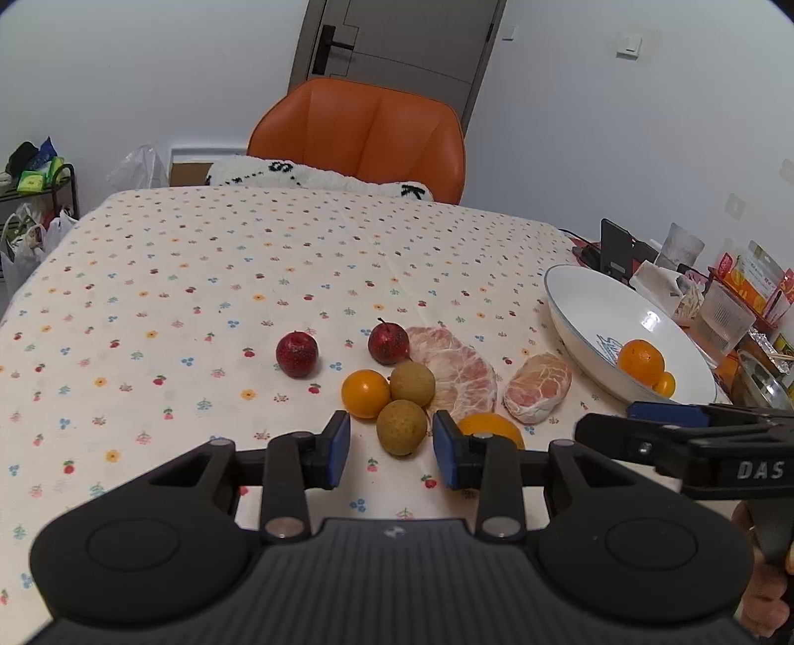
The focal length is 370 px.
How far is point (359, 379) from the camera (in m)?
0.18
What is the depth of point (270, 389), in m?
0.19
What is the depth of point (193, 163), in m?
1.26
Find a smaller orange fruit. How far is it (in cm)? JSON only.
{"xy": [640, 359], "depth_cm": 24.3}
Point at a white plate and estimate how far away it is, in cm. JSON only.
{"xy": [596, 314], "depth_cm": 34.3}
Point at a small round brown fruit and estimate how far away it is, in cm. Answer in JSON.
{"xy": [401, 424], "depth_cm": 16.7}
